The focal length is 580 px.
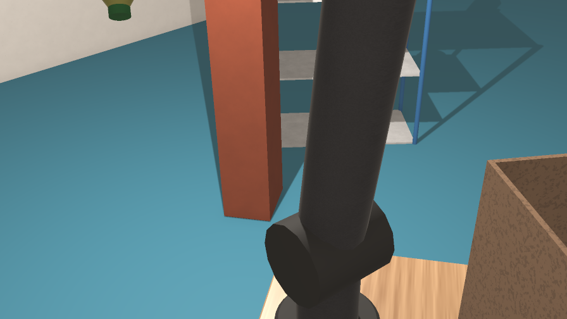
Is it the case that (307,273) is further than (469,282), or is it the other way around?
(469,282)

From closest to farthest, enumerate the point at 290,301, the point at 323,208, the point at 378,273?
the point at 323,208 → the point at 290,301 → the point at 378,273

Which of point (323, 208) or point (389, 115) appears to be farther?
point (323, 208)

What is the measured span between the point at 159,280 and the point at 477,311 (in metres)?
1.310

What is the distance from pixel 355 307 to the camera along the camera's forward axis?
0.593 metres

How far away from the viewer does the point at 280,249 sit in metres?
0.559

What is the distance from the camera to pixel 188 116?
2.699m

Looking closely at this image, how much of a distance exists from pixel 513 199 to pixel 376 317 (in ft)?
0.687

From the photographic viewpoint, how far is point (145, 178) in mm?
2244

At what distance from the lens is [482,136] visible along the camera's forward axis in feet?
8.118

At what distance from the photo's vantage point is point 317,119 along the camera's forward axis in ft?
1.519

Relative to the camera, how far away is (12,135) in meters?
2.575

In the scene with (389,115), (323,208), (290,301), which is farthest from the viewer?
(290,301)

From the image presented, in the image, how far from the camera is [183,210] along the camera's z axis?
81.03 inches

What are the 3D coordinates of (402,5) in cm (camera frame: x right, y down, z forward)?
(8.0, -10.4, 39.3)

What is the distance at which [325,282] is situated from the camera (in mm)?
522

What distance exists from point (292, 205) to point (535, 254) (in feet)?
5.297

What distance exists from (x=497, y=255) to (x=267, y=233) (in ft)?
0.713

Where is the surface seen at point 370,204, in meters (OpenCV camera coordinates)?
(0.077, 0.040, 0.515)

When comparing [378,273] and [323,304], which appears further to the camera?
[378,273]

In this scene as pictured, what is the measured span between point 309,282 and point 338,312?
0.066 m

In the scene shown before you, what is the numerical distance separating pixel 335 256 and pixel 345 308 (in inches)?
3.22

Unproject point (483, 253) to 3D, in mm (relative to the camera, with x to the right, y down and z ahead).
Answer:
(195, 92, 567)
